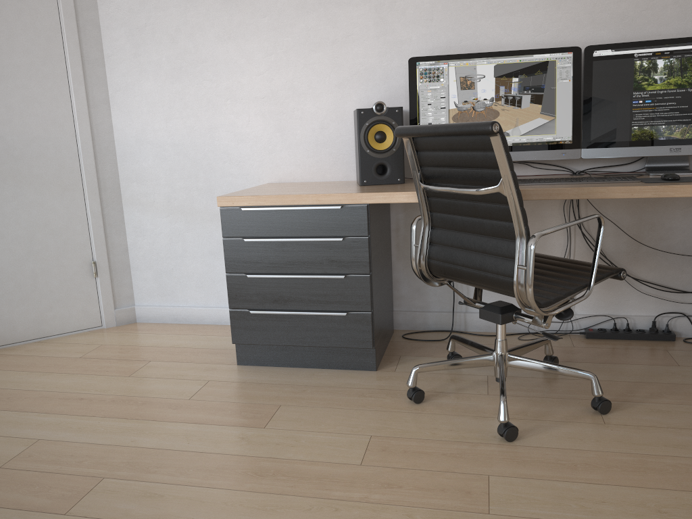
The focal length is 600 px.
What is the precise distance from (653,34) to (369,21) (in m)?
1.21

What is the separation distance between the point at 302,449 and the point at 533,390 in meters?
0.92

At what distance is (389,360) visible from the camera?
8.56 feet

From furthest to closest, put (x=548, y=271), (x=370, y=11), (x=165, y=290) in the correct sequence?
(x=165, y=290) → (x=370, y=11) → (x=548, y=271)

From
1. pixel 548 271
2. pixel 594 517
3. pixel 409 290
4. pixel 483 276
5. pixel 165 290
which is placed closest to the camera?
pixel 594 517

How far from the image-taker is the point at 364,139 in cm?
256

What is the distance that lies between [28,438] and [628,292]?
2522 millimetres

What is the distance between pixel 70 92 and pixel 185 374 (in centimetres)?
156

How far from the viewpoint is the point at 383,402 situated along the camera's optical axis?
221 cm

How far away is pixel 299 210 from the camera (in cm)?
238

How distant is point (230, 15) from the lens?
9.43 feet

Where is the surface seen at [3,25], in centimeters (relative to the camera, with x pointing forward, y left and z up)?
(281, 161, 110)

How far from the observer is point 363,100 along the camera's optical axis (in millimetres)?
2819

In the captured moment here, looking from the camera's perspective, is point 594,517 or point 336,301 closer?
point 594,517

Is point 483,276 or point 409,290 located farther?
point 409,290

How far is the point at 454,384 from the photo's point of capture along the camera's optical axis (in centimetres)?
234

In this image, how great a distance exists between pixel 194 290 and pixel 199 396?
100cm

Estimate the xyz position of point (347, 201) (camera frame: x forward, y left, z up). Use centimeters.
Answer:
(233, 0, 22)

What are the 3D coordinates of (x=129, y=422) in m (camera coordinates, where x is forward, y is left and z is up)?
(2.15, 0.78, -0.58)

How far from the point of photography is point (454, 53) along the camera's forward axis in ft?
8.82

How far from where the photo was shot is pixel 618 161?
263 centimetres

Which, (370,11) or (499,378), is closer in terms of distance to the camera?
(499,378)

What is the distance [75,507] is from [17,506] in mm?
169
